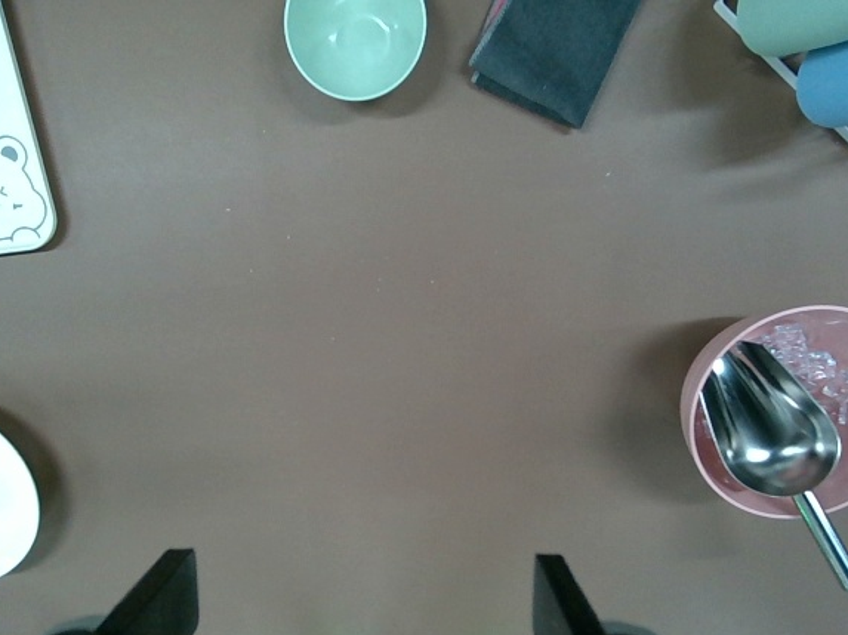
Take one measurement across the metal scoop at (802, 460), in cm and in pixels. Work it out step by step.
True size: about 8.8 cm
Edges: (767, 493), (837, 429)
Apparent size = sqrt((837 - 767)^2 + (493 - 429)^2) = 95 px
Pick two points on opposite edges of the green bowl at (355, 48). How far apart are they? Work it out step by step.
True size: about 11.7 cm
Edges: (289, 50), (421, 50)
Apparent size = 421 - 289 = 132 px
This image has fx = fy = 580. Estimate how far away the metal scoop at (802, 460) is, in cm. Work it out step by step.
Distance from the camera = focal length * true size / apparent size = 580 * 8.8 / 95 = 53.7 cm
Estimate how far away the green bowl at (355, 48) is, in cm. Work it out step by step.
Distance from the camera = focal length * true size / apparent size = 580 * 11.7 / 132 = 51.4 cm
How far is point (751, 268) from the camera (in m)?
0.567
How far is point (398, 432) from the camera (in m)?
0.623
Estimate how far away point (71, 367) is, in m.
0.621
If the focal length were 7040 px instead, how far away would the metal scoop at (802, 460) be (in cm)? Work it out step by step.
Distance from the camera = focal length * true size / apparent size = 7040 * 8.8 / 95 = 652.1 cm
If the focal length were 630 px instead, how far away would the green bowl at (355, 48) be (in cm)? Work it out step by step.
Distance from the camera = focal length * true size / apparent size = 630 * 11.7 / 132 = 55.8 cm
